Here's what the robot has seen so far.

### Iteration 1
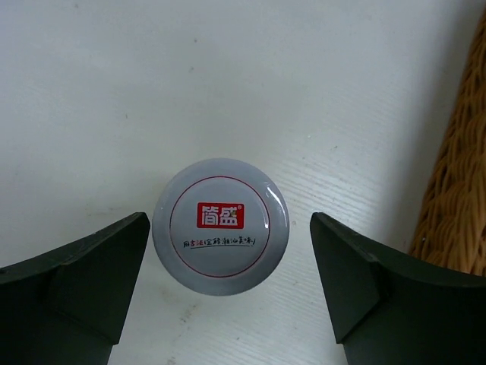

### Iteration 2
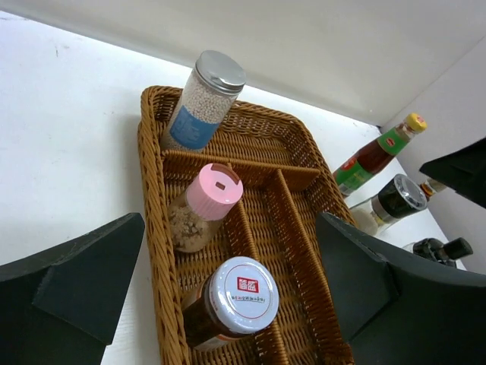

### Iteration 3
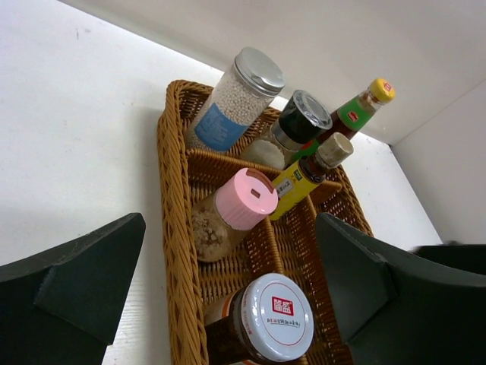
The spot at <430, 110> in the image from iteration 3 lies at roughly 798 mm from the camera.
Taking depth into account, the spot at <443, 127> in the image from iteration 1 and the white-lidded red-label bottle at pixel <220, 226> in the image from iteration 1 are 220 mm apart.
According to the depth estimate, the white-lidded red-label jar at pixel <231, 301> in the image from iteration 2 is 233 mm from the camera.
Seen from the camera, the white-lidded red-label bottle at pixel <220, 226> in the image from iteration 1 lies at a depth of 130 mm.
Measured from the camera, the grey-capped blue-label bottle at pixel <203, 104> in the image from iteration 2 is 334 mm away.
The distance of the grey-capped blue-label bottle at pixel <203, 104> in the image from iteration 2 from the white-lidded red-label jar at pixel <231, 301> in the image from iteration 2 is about 213 mm.
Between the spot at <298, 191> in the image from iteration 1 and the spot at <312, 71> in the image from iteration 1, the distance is 99 mm.
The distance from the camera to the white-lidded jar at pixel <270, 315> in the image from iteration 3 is 213 mm.
